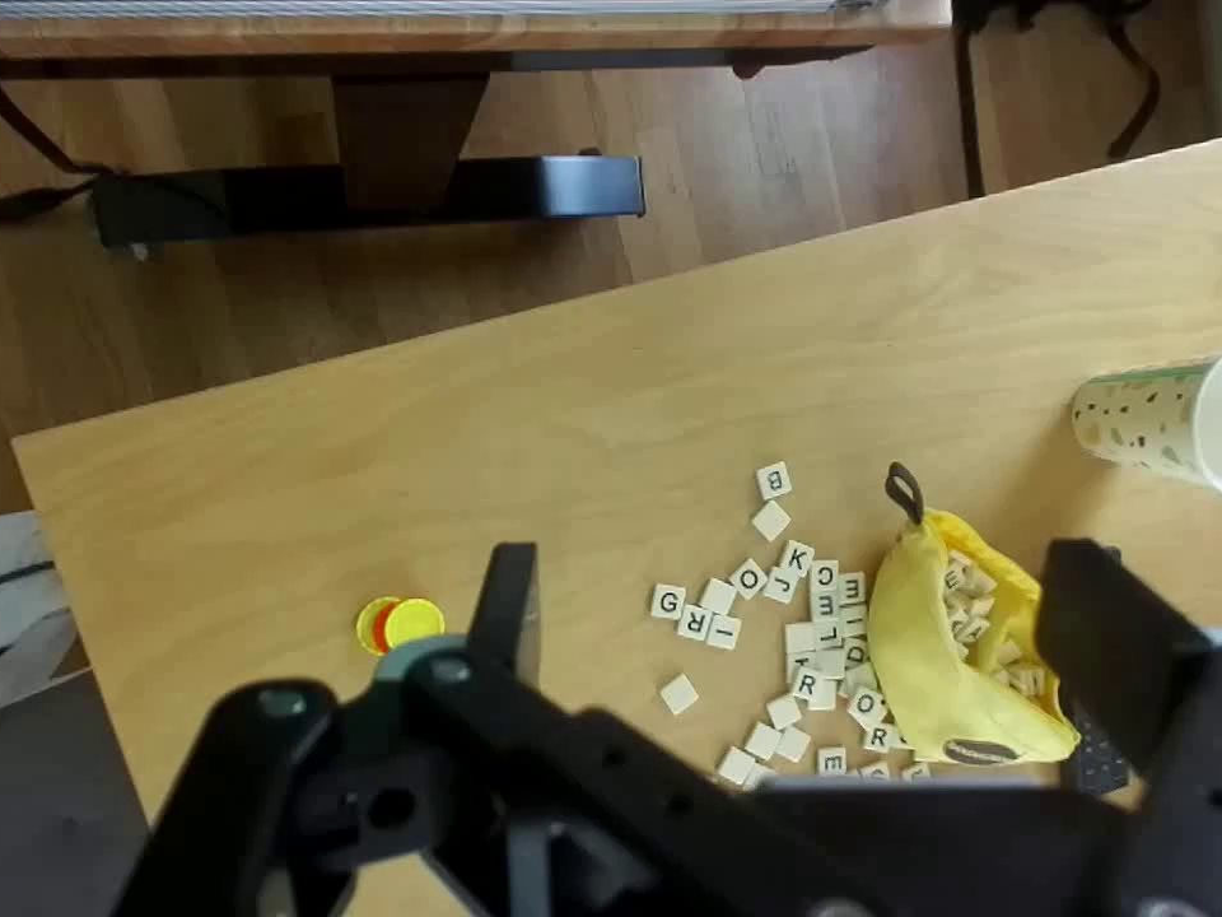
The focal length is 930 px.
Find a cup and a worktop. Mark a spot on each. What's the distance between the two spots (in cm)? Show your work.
Cup: at (1148, 422), depth: about 55.9 cm
Worktop: at (563, 422), depth: about 53.6 cm
Offset across the image: about 34.9 cm
Depth offset = 55.9 - 53.6 = 2.3 cm
Straight-line distance = sqrt(offset across the image^2 + depth offset^2) = sqrt(34.9^2 + 2.3^2) = 35.0 cm
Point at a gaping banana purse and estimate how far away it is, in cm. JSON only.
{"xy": [917, 651], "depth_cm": 56.5}
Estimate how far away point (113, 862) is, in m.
0.803
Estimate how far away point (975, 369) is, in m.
0.600
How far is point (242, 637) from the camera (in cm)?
50.1
